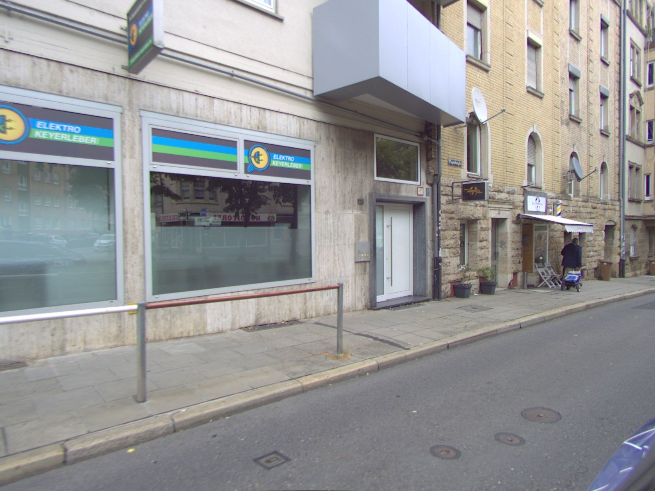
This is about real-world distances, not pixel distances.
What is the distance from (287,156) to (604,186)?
19796 mm

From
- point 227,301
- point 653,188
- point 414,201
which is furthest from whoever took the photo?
point 653,188

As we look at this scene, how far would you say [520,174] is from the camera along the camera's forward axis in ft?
45.9

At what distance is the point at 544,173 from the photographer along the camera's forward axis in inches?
606

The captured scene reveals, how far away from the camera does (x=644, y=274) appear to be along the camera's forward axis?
76.8 ft

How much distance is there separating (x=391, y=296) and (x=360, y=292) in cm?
140

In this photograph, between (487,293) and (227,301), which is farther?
(487,293)

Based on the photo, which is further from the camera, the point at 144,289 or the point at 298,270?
the point at 298,270

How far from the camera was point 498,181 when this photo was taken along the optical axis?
12.9 metres

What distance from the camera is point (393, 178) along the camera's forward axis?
31.3ft

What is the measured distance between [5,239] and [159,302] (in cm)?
200

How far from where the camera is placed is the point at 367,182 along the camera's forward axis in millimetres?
8879

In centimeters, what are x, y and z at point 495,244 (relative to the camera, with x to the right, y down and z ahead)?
(561, -4, 1385)

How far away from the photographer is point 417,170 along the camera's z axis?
33.7 feet

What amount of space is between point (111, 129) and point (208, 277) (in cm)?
248

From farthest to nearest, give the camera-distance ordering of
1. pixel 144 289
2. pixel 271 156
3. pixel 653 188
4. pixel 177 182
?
pixel 653 188, pixel 177 182, pixel 271 156, pixel 144 289

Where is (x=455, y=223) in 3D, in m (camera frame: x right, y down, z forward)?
(3.46, -0.59, 11.20)

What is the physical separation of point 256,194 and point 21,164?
593cm

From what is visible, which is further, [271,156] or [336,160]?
[336,160]

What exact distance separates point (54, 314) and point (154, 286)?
1271mm

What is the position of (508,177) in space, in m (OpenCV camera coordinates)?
(5.83, -2.11, 13.36)

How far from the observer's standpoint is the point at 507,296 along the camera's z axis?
11.5m

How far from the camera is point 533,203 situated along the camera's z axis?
47.1 feet
